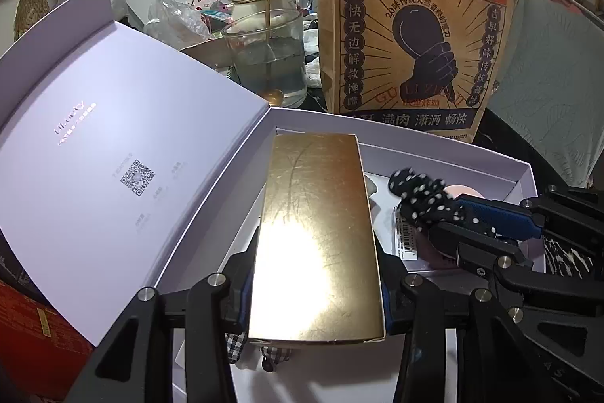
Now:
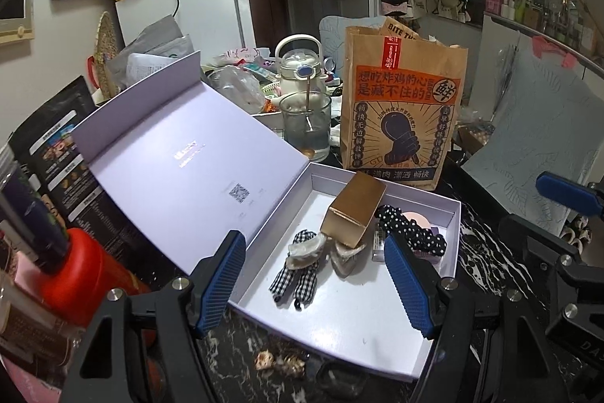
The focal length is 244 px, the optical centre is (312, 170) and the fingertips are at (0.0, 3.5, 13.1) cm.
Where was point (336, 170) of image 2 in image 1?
[316, 115]
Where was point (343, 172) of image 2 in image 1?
[328, 118]
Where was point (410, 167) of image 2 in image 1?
[442, 106]
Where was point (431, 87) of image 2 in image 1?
out of view
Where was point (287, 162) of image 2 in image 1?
[232, 109]
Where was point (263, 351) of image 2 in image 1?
out of view
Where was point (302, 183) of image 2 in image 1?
[258, 144]
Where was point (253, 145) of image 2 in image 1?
[175, 91]
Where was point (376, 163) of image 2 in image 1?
[387, 101]
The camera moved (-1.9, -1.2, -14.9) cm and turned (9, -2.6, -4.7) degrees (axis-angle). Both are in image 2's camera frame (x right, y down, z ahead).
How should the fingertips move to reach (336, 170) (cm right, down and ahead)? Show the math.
Match in image 1: (316, 115)
Lens distortion: small
Corrected for the turn = (316, 115) rotated by (-9, 2.6, 4.7) degrees = (330, 155)
Parallax in y = 155 − 170 = -15 px
Pixels from centre = 155 − 170 = -15 px
Depth = (focal length × move down − pixels from centre × move ahead) ÷ parallax = (244 × (-1.2) − (-15) × (-14.9)) ÷ (-15) = (-292.8 − 223.5) ÷ (-15) = -516.3 ÷ (-15) = 34.4 cm
Right of the camera = (x − centre x) × depth ÷ focal length = (336 − 312) × 34.4 ÷ 244 = 3.4 cm
Down from the camera = (y − centre y) × depth ÷ focal length = (170 − 170) × 34.4 ÷ 244 = 0.0 cm
Offset = (right, down, depth) − fingertips = (3.4, 0.0, 34.4) − (0.0, 3.5, 13.1) = (3.4, -3.5, 21.3) cm
Would closing now pinch that exact spot? no
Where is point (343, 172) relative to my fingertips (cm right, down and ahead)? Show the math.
Match in image 1: (328, 118)
Lens distortion: too large to triangulate
Depth ≈ 33.8 cm
Right of the camera = (x − centre x) × depth ÷ focal length = (343 − 312) × 33.8 ÷ 244 = 4.3 cm
Down from the camera = (y − centre y) × depth ÷ focal length = (172 − 170) × 33.8 ÷ 244 = 0.3 cm
Offset = (right, down, depth) − fingertips = (4.3, 0.3, 33.8) − (0.0, 3.5, 13.1) = (4.3, -3.2, 20.7) cm
Would closing now pinch that exact spot? no
